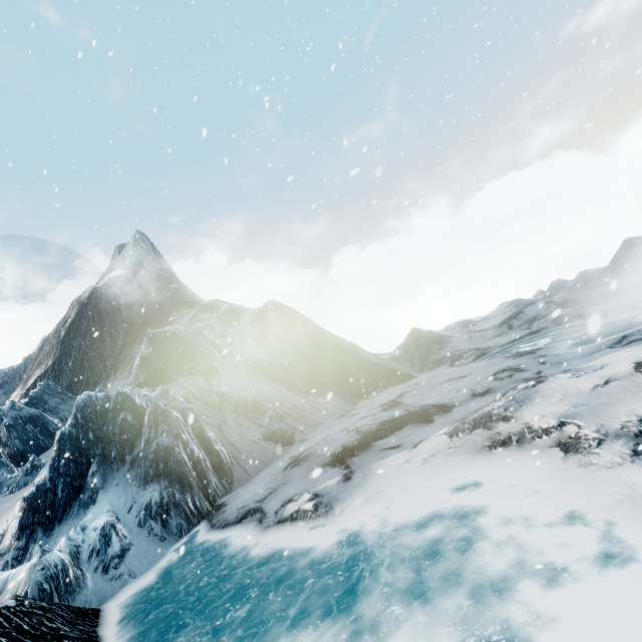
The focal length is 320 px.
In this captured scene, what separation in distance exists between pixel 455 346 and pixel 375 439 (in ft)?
85.3

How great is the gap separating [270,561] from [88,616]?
150 inches

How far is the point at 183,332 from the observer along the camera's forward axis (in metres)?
23.2

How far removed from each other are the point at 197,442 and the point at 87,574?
5.54m

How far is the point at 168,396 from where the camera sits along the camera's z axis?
50.8 ft

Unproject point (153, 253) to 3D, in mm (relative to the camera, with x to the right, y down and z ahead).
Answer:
(-24991, -10132, 48031)

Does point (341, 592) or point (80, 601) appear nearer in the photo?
point (341, 592)

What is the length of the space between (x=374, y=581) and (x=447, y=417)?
6.27 meters

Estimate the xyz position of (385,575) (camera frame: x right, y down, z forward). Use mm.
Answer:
(952, 3741, 4723)

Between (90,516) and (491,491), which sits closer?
(491,491)

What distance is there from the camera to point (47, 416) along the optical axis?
80.5 feet

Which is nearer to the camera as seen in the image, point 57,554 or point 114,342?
point 57,554

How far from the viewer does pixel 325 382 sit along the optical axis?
21.0 meters

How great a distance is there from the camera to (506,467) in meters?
5.87

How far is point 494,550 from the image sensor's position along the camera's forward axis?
4.26 meters

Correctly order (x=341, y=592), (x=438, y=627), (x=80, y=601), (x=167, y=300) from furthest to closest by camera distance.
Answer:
1. (x=167, y=300)
2. (x=80, y=601)
3. (x=341, y=592)
4. (x=438, y=627)

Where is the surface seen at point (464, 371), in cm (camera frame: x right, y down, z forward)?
(726, 255, 1619)

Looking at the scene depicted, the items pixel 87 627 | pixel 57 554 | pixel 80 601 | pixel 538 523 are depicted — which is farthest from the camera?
pixel 57 554

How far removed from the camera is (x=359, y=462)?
9000 millimetres

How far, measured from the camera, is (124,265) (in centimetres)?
4544

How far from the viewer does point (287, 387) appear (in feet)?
65.2

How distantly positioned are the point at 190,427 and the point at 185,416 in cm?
63

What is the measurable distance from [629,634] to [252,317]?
28.2 m
